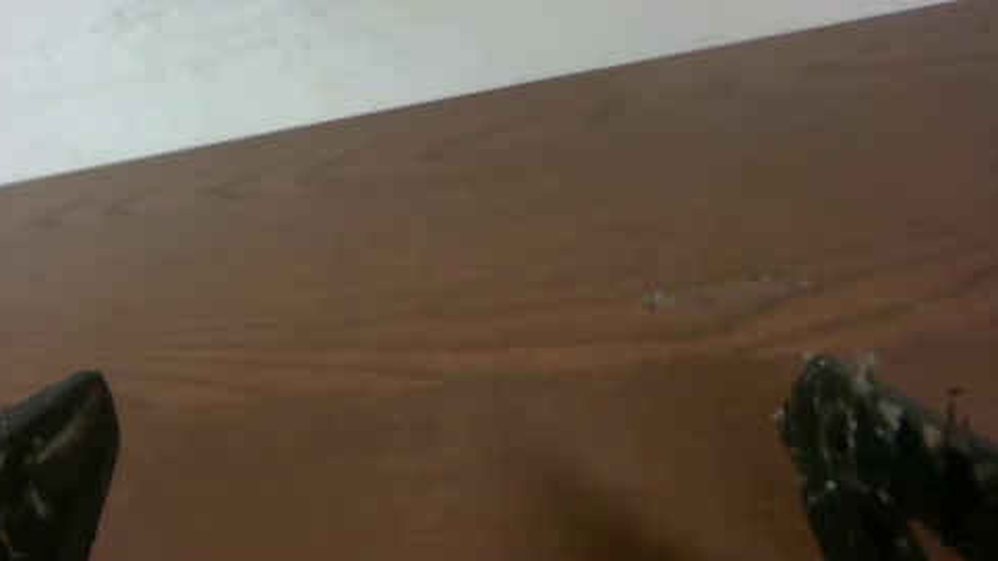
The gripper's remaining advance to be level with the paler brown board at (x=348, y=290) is 0.28 m.
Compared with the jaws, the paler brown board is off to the left.
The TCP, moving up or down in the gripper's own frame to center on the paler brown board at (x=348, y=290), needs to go 0.16 m down.
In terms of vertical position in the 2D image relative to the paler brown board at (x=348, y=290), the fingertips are further down.
